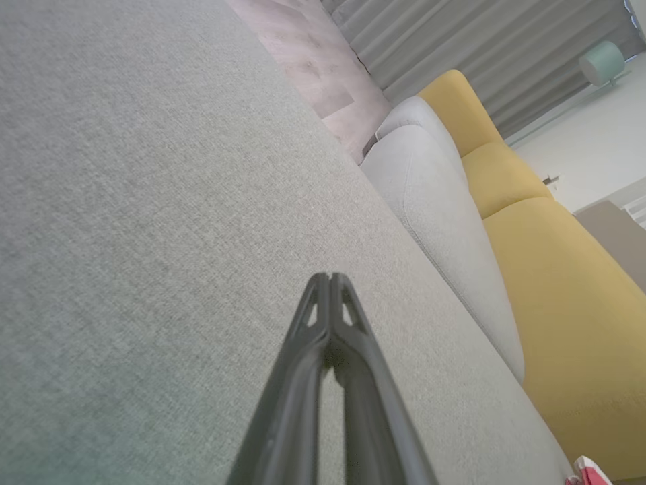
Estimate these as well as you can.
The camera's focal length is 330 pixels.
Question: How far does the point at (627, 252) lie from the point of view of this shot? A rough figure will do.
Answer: 1.29 m, roughly.

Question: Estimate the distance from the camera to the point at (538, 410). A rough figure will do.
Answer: The camera is 0.73 m from the point at (538, 410).

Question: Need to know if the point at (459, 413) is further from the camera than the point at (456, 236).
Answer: no

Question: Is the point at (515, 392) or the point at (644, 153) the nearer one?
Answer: That's the point at (515, 392).

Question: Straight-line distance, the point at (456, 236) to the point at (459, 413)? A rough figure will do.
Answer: Roughly 0.54 m.

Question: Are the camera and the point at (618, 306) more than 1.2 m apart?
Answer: no

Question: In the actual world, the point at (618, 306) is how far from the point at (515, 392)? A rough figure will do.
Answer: Just about 0.63 m.

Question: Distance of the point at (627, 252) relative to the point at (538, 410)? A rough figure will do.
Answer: That's roughly 0.99 m.

